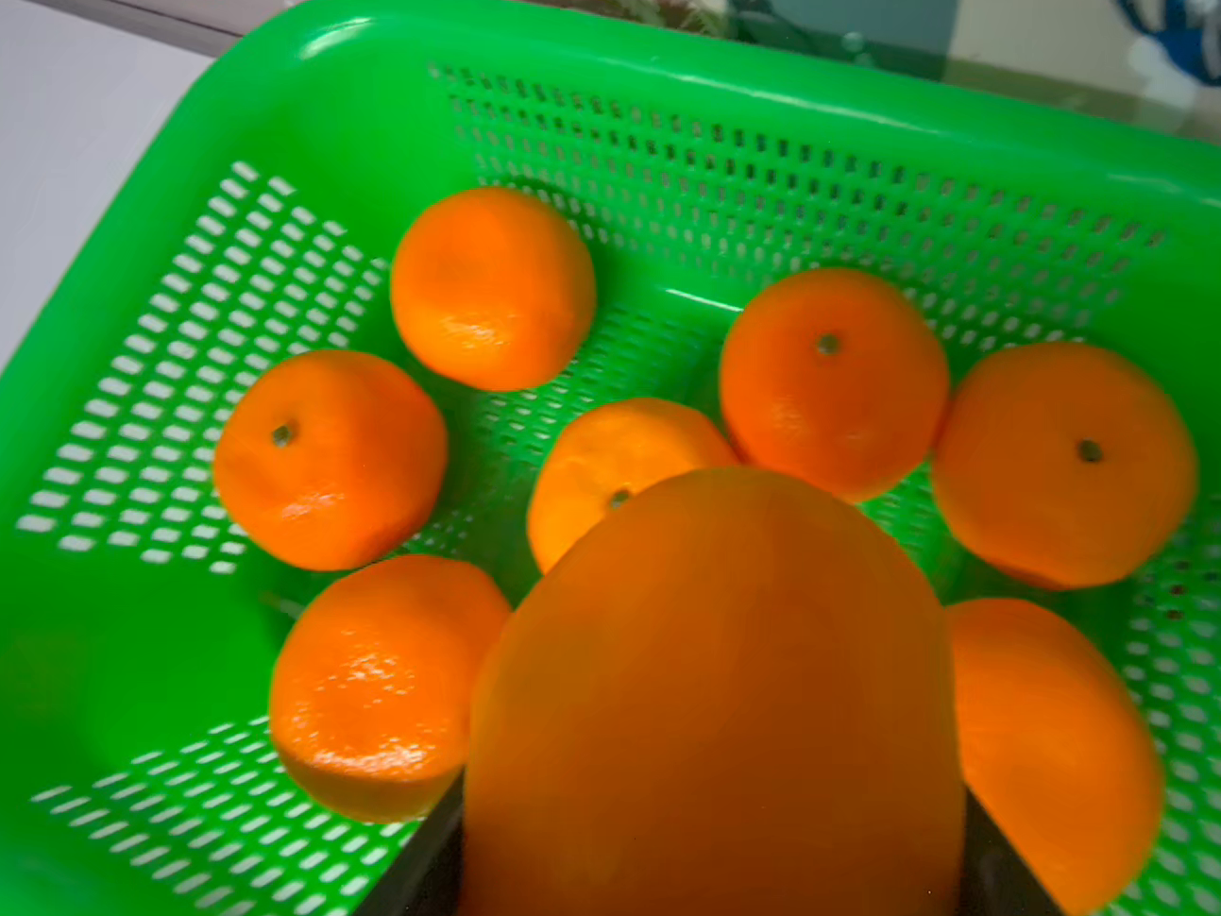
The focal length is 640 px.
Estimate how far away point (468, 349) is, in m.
0.223
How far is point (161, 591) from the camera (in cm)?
22.6
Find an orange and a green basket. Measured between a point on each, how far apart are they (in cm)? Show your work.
Orange: pixel (714, 775), depth ≈ 6.1 cm
Green basket: pixel (84, 799), depth ≈ 17.3 cm
Gap in the image plane ≈ 18.3 cm
Depth gap = 17.3 - 6.1 = 11.2 cm
Total distance = √(gap in the image plane² + depth gap²) = √(18.3² + 11.2²) = 21.5 cm
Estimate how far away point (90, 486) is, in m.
0.204
